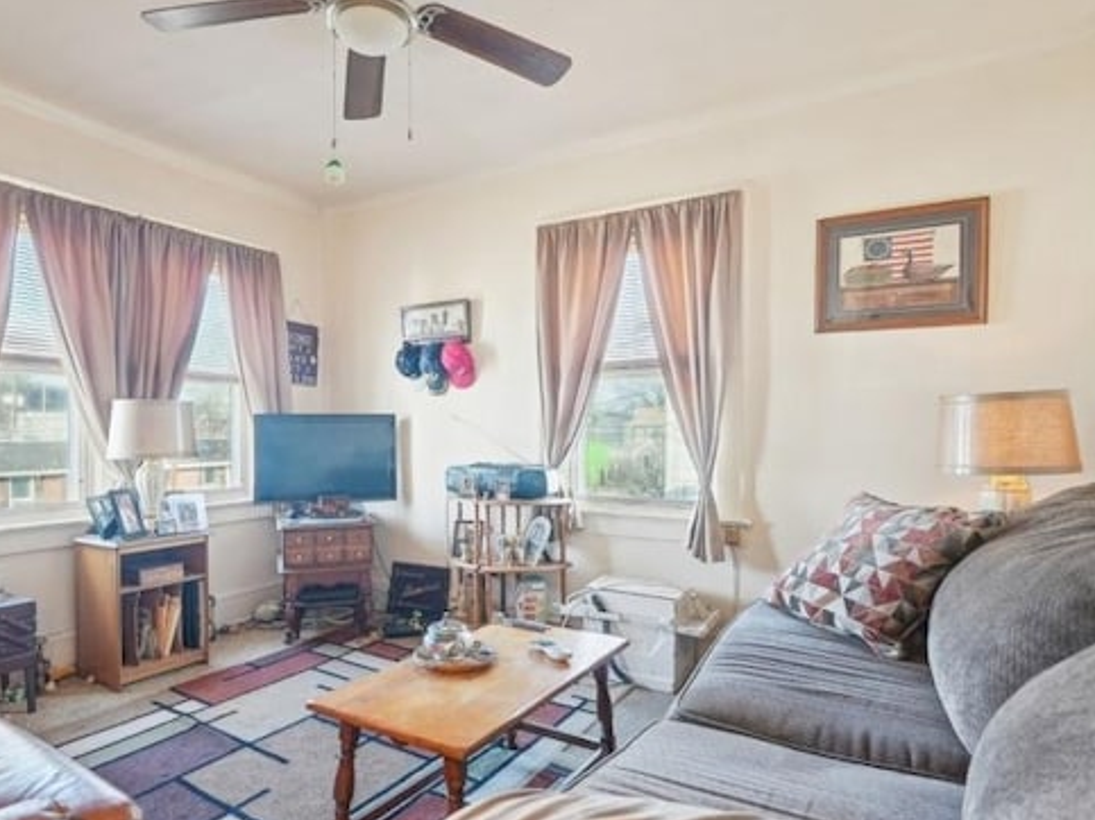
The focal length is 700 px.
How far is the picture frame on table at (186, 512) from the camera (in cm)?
361.1
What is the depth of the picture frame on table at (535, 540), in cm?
360.2
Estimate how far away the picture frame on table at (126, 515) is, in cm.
335.7
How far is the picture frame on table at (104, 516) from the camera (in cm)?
332.0
